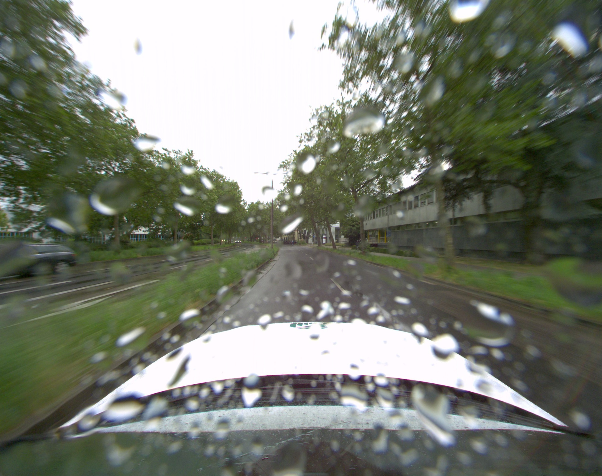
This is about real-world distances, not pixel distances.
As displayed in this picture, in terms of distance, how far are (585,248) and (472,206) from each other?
26.2ft

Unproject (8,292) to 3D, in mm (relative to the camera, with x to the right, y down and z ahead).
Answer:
(-8843, 1659, 6717)

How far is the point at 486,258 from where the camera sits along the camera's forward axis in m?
18.7

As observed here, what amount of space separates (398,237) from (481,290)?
2996 cm

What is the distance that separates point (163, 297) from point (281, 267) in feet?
29.3

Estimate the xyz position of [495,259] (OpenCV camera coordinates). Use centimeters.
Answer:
(1543, 178, 1823)

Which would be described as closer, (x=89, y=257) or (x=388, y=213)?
(x=89, y=257)

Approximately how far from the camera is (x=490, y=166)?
788cm

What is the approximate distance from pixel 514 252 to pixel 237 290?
19981 millimetres

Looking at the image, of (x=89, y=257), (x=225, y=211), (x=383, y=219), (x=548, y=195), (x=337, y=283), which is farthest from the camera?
(x=225, y=211)

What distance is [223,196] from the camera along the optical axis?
159 feet

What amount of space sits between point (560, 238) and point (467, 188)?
5828 millimetres

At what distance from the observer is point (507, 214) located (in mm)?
17397

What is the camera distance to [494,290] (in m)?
6.25

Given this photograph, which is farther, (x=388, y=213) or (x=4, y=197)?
(x=388, y=213)

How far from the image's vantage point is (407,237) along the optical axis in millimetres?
32052

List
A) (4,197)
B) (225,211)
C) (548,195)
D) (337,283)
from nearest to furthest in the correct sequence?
1. (337,283)
2. (548,195)
3. (4,197)
4. (225,211)

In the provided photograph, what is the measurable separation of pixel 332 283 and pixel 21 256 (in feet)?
41.8

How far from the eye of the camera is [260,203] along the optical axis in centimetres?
7350

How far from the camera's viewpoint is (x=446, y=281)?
780 centimetres

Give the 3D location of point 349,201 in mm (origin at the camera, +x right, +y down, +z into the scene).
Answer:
(7029, -5573, 35868)

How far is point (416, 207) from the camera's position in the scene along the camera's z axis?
29.1 meters

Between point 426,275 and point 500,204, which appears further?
point 500,204
